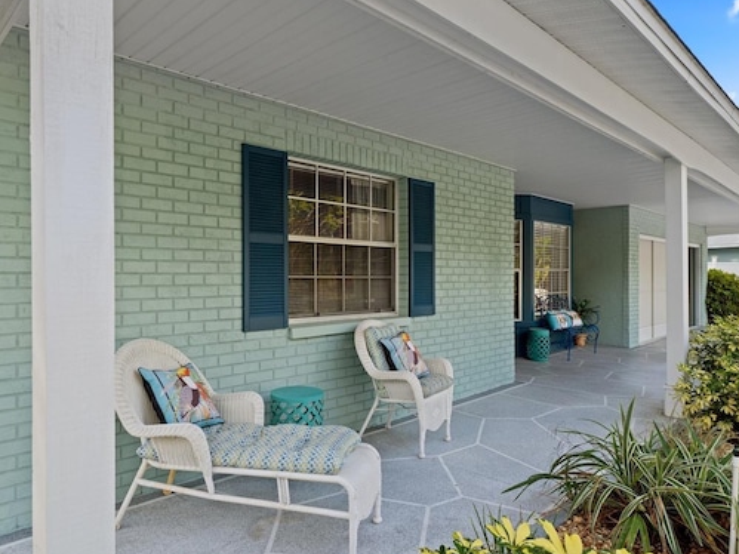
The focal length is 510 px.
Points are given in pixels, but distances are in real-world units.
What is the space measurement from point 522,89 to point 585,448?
271 centimetres

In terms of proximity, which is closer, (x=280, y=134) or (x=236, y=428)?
(x=236, y=428)

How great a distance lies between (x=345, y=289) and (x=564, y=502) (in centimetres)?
263

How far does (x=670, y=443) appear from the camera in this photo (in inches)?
109

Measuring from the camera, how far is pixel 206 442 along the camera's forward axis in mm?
2665

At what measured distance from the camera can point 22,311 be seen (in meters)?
2.75

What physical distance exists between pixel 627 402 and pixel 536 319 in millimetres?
3059

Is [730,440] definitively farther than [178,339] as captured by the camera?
Yes

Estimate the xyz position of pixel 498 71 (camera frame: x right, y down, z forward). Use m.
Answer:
(0.70, -1.11, 2.78)

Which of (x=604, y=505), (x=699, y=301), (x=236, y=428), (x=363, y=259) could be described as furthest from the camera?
(x=699, y=301)

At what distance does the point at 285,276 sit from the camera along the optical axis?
3.98 meters

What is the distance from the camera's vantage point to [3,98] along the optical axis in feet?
8.90

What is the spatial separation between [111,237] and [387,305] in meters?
3.90

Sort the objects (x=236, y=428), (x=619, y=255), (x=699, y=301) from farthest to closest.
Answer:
(x=699, y=301)
(x=619, y=255)
(x=236, y=428)

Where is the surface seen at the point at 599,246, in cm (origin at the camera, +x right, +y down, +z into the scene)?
(441, -59, 992)

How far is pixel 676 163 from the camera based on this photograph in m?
4.97

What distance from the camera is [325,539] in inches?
105

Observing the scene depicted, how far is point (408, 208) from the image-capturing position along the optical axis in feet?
16.7

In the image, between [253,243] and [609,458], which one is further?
[253,243]

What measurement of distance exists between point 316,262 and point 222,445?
6.61ft

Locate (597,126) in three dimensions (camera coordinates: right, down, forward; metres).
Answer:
(1.69, -1.11, 3.82)

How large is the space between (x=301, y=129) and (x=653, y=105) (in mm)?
2904

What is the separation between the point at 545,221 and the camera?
8972mm
